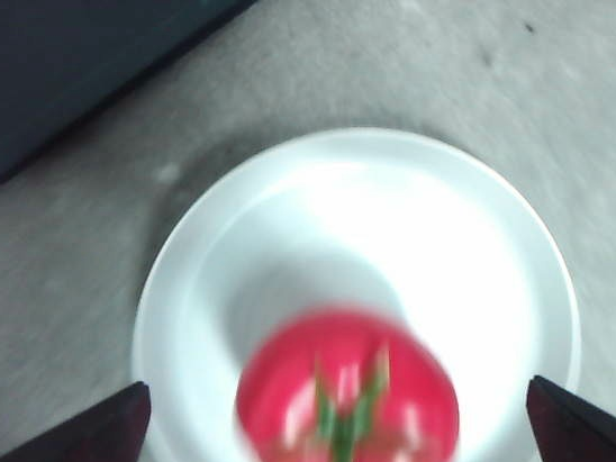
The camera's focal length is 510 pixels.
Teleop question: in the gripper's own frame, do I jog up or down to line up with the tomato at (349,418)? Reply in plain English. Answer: To aim directly at the tomato at (349,418), the end effector must shift, in its own frame, down.
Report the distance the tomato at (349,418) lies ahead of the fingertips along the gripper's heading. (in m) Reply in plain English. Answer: Along where the gripper points, the separation between its tips and the tomato at (349,418) is 0.032 m.
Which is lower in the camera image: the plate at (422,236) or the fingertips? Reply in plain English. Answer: In the camera image, the fingertips appear lower than the plate at (422,236).
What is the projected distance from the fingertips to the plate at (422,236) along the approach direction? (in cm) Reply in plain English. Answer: The approach depth from the fingertips to the plate at (422,236) is about 11.0 cm.
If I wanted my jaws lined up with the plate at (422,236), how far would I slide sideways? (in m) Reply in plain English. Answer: Measured left/right from the fingertips, the plate at (422,236) sits 0.034 m to the right.
